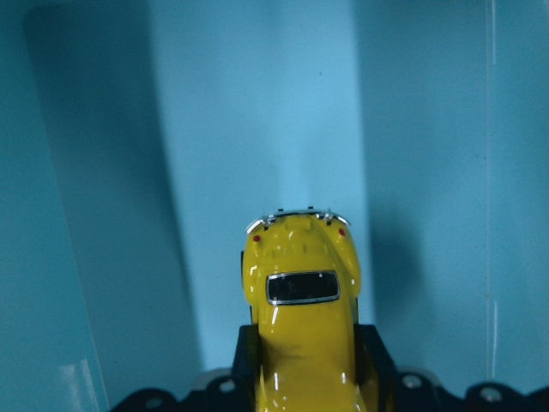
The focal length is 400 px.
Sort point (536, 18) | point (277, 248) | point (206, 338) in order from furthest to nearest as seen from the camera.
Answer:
1. point (206, 338)
2. point (536, 18)
3. point (277, 248)

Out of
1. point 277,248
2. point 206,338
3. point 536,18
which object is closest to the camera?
point 277,248

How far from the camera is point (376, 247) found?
20.5cm

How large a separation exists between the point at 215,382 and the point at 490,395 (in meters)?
0.074

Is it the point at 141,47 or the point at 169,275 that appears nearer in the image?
the point at 141,47

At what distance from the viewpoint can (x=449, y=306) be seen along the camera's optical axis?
210mm

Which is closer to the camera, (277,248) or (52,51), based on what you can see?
(277,248)

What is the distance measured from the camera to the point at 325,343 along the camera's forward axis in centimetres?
14.2

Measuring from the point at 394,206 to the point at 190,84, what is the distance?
0.117 meters

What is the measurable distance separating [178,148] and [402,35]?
0.392ft

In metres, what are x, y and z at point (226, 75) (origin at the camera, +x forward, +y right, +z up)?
(0.190, -0.026, 0.062)

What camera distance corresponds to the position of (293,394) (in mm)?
139

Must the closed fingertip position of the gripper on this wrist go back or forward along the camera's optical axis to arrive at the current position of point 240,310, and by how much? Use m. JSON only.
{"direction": "forward", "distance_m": 0.055}

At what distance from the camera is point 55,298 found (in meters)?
0.205

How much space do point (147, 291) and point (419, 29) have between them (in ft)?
0.618

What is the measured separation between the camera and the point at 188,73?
19.0cm

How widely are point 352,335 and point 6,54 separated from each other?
0.197 meters

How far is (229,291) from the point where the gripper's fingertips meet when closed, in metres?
0.066

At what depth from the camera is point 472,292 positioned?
0.208 metres

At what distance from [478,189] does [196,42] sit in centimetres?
15.5

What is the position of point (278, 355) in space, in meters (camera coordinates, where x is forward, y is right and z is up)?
(0.141, 0.000, -0.054)

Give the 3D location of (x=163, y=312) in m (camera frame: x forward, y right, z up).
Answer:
(0.215, -0.063, -0.059)

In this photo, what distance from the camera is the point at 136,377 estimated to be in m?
0.223

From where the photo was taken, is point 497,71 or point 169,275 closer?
point 497,71

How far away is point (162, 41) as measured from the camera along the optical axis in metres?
0.188

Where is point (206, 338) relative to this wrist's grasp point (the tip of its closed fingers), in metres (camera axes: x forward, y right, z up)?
(0.058, -0.051, -0.014)

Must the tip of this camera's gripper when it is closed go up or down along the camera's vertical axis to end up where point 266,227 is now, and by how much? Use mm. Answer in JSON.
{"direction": "up", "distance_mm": 50}
